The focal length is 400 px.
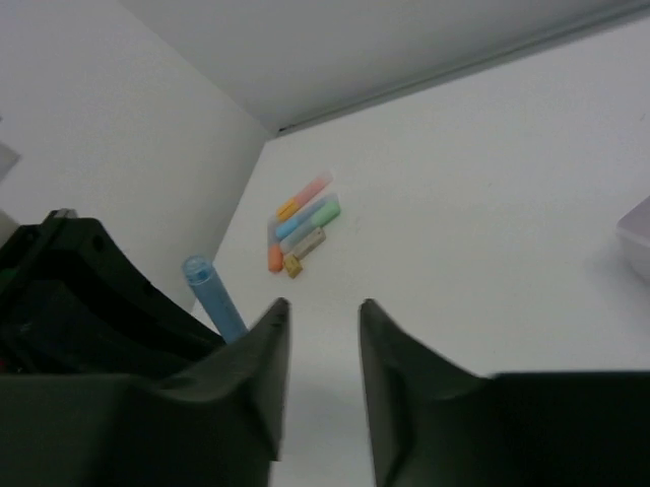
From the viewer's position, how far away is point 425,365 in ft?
0.276

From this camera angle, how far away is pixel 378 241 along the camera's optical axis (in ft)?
1.658

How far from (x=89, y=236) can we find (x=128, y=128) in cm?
68.5

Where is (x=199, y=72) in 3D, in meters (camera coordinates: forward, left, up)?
(0.846, 0.278, 0.370)

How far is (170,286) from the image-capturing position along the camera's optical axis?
2.647 ft

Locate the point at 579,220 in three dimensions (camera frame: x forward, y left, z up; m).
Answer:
(0.352, -0.222, 0.023)

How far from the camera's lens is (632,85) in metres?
0.377

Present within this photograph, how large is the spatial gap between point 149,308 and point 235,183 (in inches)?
29.86

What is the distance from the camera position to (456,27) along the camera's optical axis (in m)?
0.563

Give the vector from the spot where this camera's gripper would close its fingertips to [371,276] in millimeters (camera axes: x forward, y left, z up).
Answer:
(338, -52, -14)

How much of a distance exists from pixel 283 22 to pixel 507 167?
0.456m

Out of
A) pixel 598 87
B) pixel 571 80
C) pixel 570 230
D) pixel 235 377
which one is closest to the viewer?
pixel 235 377

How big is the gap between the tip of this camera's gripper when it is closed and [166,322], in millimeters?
85

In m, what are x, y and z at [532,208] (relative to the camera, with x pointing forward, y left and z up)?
(0.387, -0.197, 0.037)

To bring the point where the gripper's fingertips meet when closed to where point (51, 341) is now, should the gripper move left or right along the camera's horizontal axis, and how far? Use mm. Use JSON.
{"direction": "left", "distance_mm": 95}

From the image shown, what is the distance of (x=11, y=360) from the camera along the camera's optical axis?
13.7cm

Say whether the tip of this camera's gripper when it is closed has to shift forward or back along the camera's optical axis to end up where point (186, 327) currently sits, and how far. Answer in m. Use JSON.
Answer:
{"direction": "forward", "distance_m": 0.045}

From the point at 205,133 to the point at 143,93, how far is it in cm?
14.0

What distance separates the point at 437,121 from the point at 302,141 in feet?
0.982

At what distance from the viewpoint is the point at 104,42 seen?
718mm

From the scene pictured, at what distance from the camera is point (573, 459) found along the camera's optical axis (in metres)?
0.030

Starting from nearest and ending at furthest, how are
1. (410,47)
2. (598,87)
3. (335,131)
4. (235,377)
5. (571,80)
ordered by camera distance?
(235,377) → (598,87) → (571,80) → (410,47) → (335,131)

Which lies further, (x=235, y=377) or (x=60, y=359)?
(x=60, y=359)

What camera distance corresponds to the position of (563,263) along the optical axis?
1.132 feet

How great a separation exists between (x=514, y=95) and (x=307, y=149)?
1.223 feet

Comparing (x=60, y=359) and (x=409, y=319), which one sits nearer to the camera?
(x=60, y=359)

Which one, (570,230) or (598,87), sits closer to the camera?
(570,230)
